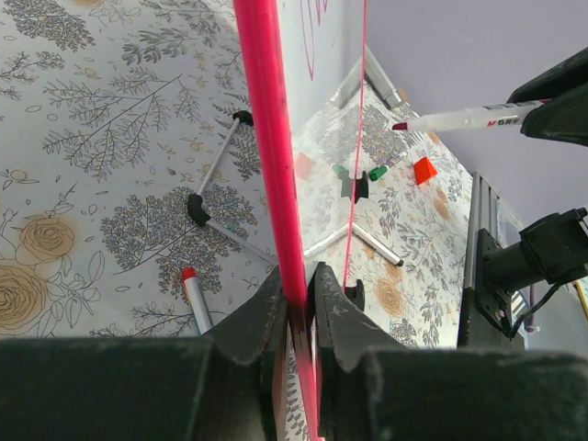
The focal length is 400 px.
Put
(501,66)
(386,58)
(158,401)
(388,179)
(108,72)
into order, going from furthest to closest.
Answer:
(386,58) > (501,66) > (388,179) > (108,72) > (158,401)

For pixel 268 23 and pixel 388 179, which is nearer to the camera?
pixel 268 23

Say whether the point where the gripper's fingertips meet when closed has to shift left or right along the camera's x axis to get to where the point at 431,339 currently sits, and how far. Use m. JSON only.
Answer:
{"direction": "right", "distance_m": 0.146}

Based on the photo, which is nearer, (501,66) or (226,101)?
(226,101)

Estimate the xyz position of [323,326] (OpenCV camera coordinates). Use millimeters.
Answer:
(7, 24, 88)

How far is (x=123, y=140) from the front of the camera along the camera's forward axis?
302 millimetres

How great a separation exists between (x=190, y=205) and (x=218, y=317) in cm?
8.9

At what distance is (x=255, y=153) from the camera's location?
39.3 centimetres

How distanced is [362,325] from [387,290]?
341 millimetres

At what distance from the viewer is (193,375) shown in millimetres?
32

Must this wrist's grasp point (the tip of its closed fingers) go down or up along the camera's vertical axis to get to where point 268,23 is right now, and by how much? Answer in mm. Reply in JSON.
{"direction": "up", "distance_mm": 50}

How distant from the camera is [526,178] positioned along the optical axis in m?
0.808

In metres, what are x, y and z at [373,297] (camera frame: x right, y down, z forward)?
(0.080, 0.077, 0.394)

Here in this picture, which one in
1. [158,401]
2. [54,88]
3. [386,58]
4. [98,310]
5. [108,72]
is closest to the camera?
[158,401]

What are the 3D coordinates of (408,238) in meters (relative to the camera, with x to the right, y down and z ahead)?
(0.146, 0.023, 0.500)

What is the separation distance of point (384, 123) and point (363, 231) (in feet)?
0.925

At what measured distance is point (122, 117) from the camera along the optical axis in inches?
12.31

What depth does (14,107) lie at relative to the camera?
26.1cm

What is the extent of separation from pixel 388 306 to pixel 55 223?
303 millimetres

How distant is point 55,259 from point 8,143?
0.082 m

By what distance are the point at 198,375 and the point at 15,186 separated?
10.20 inches

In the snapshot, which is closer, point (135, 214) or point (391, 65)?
point (135, 214)

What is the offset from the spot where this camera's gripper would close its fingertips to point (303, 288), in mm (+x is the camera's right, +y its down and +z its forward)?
(0, -2, -42)

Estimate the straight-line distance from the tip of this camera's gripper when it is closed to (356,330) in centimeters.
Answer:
6.5

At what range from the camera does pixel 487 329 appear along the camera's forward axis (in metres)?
0.496

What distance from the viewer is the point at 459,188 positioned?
0.716 meters

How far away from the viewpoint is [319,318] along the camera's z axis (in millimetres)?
95
